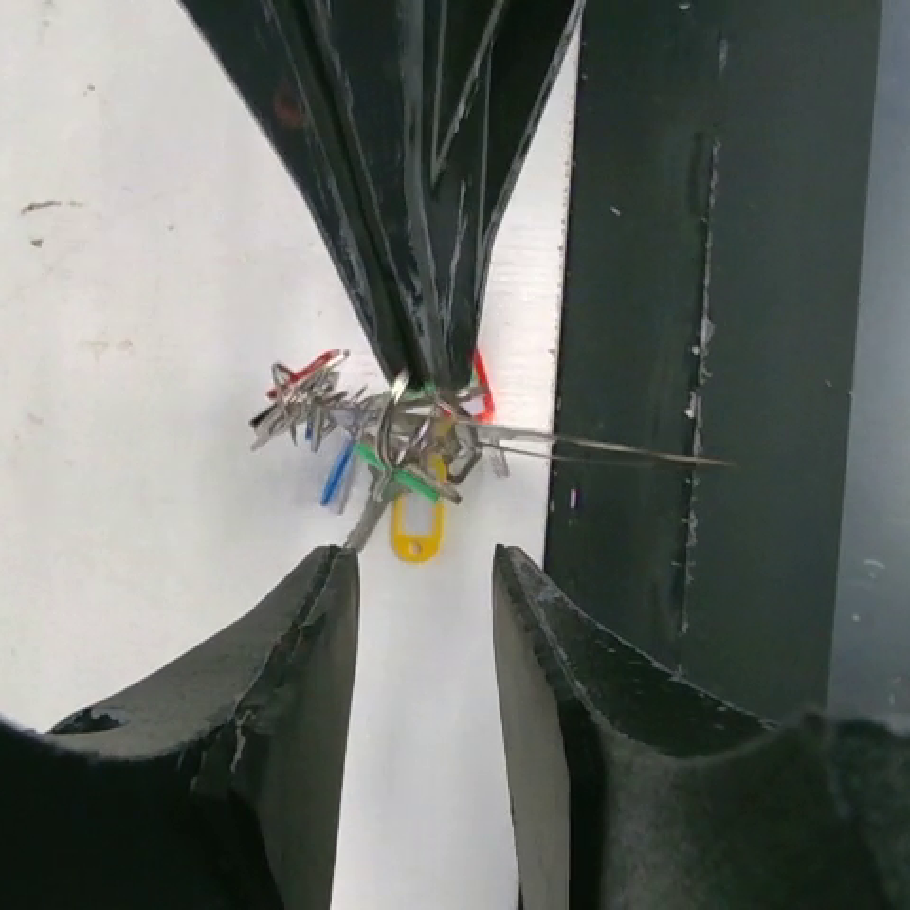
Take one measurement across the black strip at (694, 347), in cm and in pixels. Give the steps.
True span ≈ 12.7 cm
Opposite edges: (562, 337), (851, 359)
Span in pixels = sqrt((851 - 562)^2 + (359 - 337)^2) = 290 px
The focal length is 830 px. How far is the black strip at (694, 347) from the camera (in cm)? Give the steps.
Distance from the camera = focal length * true span / span in pixels = 830 * 12.7 / 290 = 36.3 cm
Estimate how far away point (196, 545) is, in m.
0.37
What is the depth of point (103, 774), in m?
0.04
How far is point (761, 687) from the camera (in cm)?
36.3
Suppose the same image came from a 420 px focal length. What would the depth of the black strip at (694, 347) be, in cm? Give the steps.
Distance from the camera = focal length * true span / span in pixels = 420 * 12.7 / 290 = 18.4 cm
